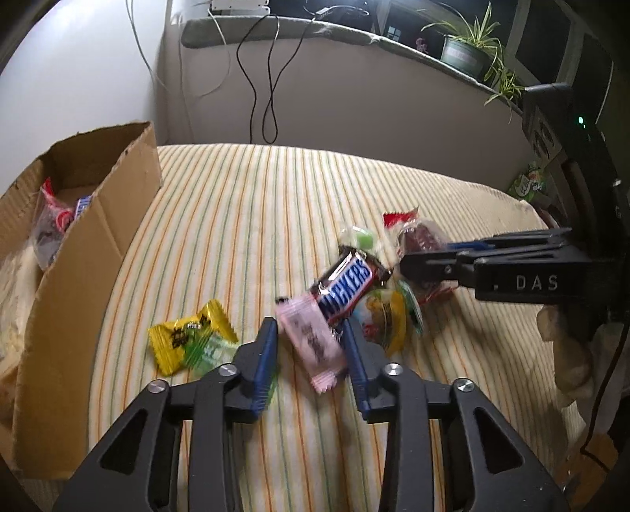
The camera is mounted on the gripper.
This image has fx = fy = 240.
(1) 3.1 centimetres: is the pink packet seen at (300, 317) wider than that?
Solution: no
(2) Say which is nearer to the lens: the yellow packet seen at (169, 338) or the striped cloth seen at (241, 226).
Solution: yellow packet
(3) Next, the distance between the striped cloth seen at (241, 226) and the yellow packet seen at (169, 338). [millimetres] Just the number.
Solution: 96
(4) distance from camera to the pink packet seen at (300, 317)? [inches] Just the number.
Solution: 4.6
